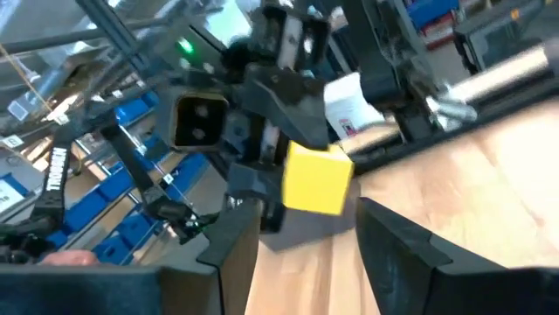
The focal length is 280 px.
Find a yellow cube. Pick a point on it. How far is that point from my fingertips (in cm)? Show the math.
Where the fingertips would meet: at (307, 208), depth ≈ 10.9 cm
Yellow cube: at (319, 170), depth ≈ 14.0 cm
Forward = object depth − fingertip depth = 14.0 − 10.9 = 3.1 cm
Right of the fingertips ≈ 0.9 cm
Down from the fingertips ≈ -1.3 cm
Distance = √(forward² + right² + down²) = √(3.1² + 0.9² + (-1.3)²) = 3.5 cm
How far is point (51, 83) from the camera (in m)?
4.072
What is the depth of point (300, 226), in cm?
45.9
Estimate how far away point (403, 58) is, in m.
0.448
